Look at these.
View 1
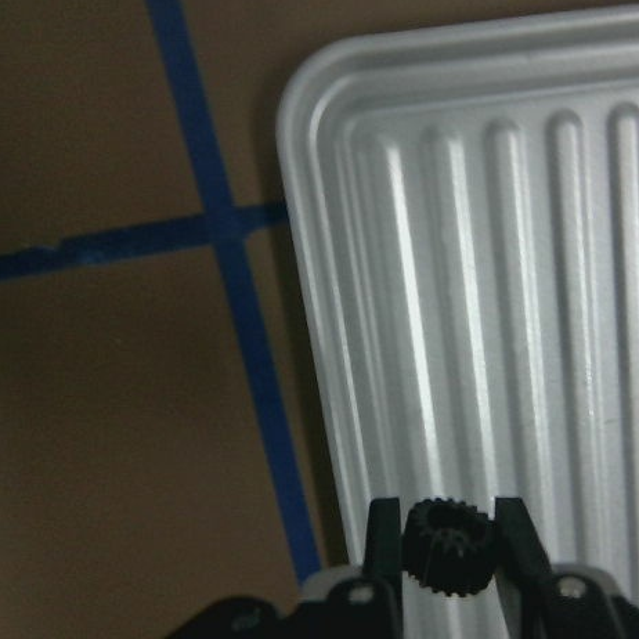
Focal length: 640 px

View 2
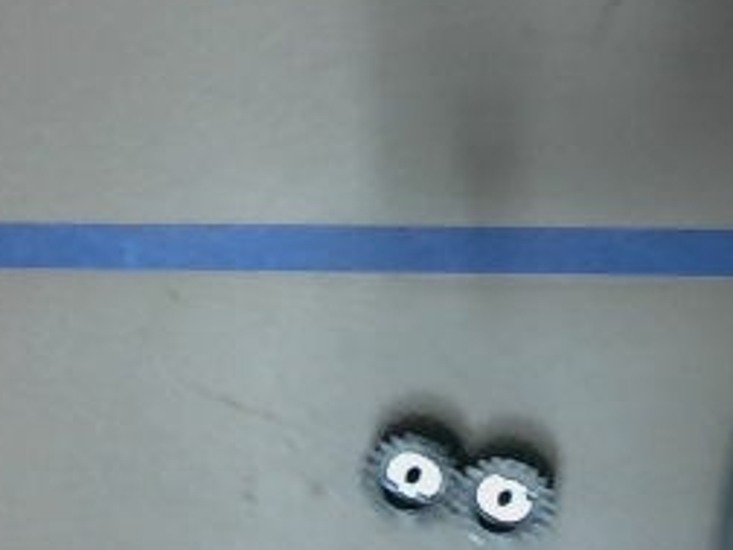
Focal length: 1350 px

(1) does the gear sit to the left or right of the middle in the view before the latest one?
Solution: Right
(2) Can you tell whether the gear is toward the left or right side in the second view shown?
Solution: Right
